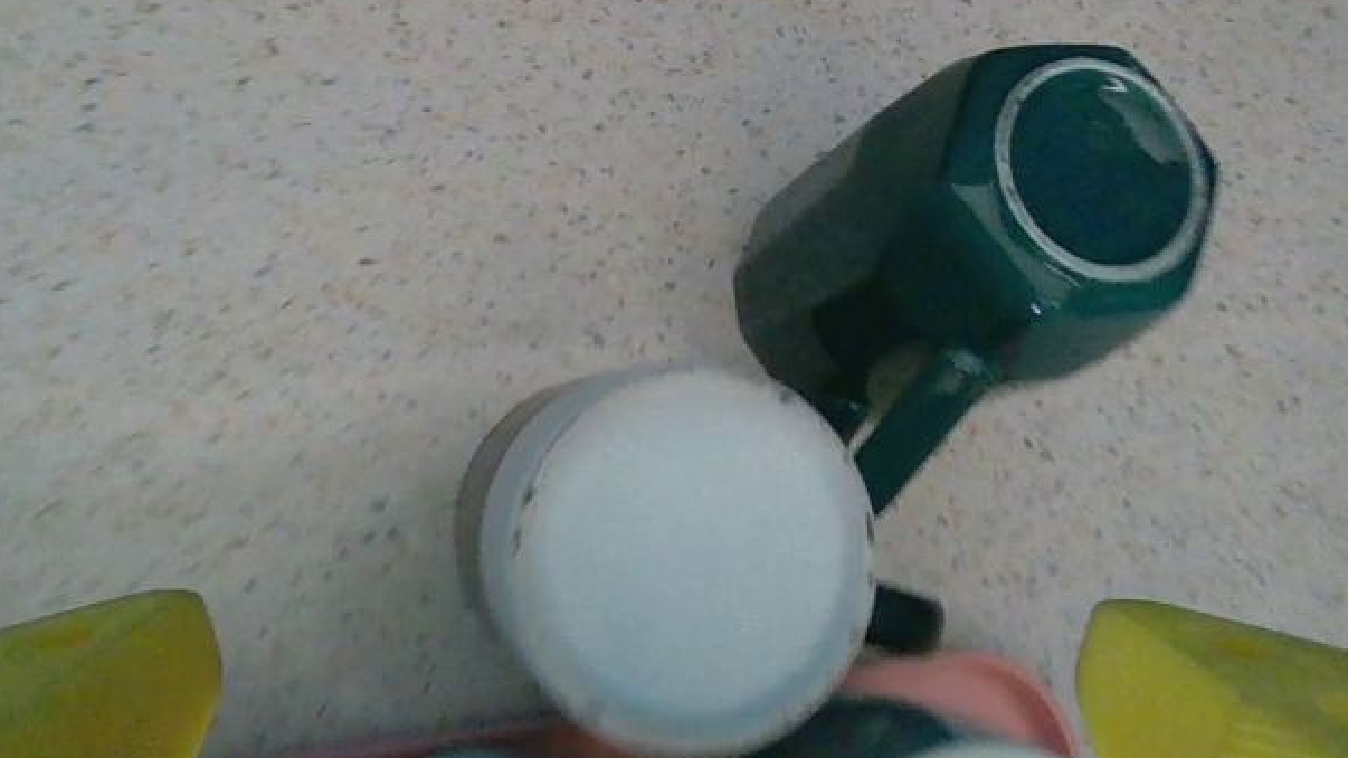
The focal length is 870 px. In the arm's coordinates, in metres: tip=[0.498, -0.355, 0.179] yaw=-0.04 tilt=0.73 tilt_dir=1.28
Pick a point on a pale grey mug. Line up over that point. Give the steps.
Pale grey mug: at (678, 553)
Going straight down, the gripper lands at: (573, 602)
Error right in the image ≈ 0.019 m
Error up in the image ≈ 0.008 m
Image right, in the arm's axes = (cos(yaw), sin(yaw)) = (cos(-0.04), sin(-0.04)) = (0.999, -0.040)
Image up, in the arm's axes = (-sin(yaw), cos(yaw)) = (0.040, 0.999)
Move = error right × image right + error up × image up = 0.019 × (0.999, -0.040) + 0.008 × (0.040, 0.999) = (0.019, 0.007) m
New position = tip + move = (0.498, -0.355) + (0.019, 0.007) = (0.517, -0.348) m
Distance to move = √(0.019² + 0.007²) = 0.02025 m
Lined up to begin with (within 0.02 m)? 0.02025 ≥ 0.02, so no
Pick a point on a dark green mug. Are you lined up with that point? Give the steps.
Dark green mug: at (1036, 218)
Going straight down, the gripper lands at: (573, 602)
Error right in the image ≈ 0.086 m
Error up in the image ≈ 0.071 m
Image right, in the arm's axes = (cos(yaw), sin(yaw)) = (cos(-0.04), sin(-0.04)) = (0.999, -0.040)
Image up, in the arm's axes = (-sin(yaw), cos(yaw)) = (0.040, 0.999)
Move = error right × image right + error up × image up = 0.086 × (0.999, -0.040) + 0.071 × (0.040, 0.999) = (0.089, 0.067) m
New position = tip + move = (0.498, -0.355) + (0.089, 0.067) = (0.587, -0.288) m
Distance to move = √(0.089² + 0.067²) = 0.111 m
Lined up (within 0.02 m)? 0.111 ≥ 0.02, so no
